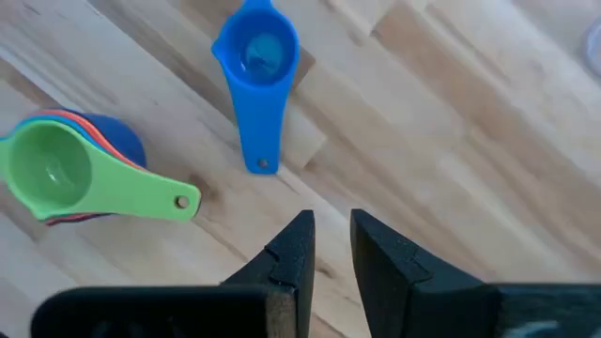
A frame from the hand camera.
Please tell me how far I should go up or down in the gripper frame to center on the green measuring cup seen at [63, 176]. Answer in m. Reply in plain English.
The up/down move of the end effector in its own frame that lines it up with the green measuring cup seen at [63, 176] is 0.034 m down.
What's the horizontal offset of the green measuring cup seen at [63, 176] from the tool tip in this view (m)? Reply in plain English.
The lateral offset of the green measuring cup seen at [63, 176] from the gripper fingertips is 0.204 m left.
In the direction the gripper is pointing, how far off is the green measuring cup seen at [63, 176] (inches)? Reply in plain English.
The approach-axis offset between the TCP and the green measuring cup seen at [63, 176] is 5.0 in.
